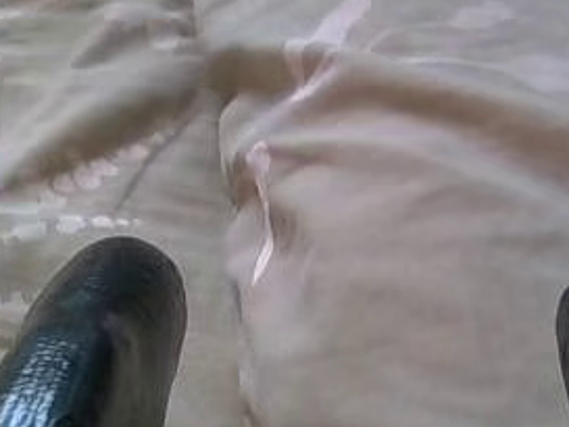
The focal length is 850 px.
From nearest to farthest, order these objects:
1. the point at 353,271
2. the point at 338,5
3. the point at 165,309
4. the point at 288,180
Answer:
the point at 165,309, the point at 353,271, the point at 288,180, the point at 338,5

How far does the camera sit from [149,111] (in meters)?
0.415

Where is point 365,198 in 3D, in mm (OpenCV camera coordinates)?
(27, -4, 271)

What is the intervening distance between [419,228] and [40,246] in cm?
17.0

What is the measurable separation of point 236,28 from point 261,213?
0.108 meters

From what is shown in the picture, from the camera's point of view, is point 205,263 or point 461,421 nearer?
point 461,421

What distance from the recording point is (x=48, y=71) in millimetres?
424

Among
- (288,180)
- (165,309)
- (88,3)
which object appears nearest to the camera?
(165,309)

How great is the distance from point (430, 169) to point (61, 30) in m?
0.253

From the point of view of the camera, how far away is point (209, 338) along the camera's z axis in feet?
1.101

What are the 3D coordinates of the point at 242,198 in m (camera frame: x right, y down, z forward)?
(-0.016, -0.005, 0.338)

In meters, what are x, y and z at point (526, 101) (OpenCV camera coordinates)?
(0.084, -0.038, 0.288)

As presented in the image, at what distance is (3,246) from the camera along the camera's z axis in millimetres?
346

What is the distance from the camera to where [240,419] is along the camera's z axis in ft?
1.028

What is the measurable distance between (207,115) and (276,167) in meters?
0.127

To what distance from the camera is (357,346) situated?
23.8cm

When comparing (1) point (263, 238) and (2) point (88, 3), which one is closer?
(1) point (263, 238)

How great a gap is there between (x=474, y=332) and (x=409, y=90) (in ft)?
0.326

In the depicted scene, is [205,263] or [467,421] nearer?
[467,421]

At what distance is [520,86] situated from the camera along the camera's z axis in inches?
11.92

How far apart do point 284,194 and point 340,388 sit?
84 millimetres

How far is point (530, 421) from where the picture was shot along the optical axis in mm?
209

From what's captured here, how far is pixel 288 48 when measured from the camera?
1.084 feet
